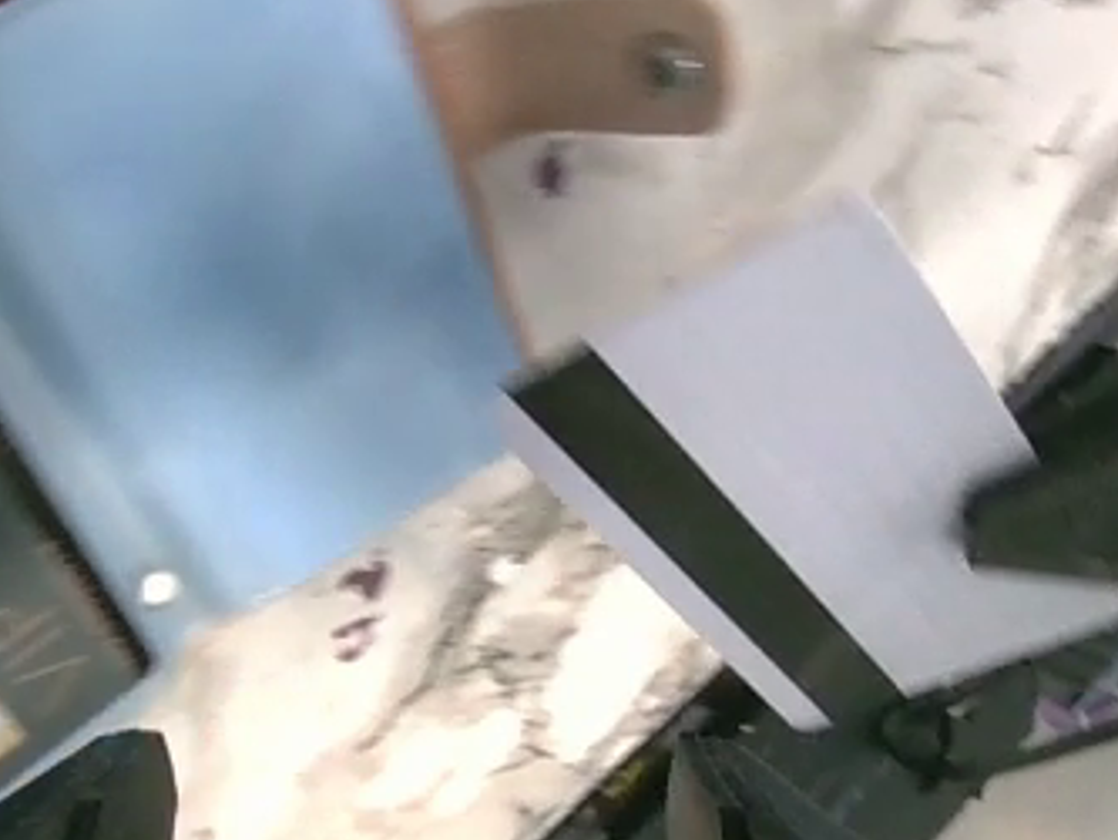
> Does the thin whitish credit card located at <777, 441> surpass 70 mm in width?
no
> Say the depth of the thin whitish credit card located at <777, 441>. Report lengths in millimeters. Answer in a sentence.
The thin whitish credit card located at <777, 441> sits about 166 mm away.
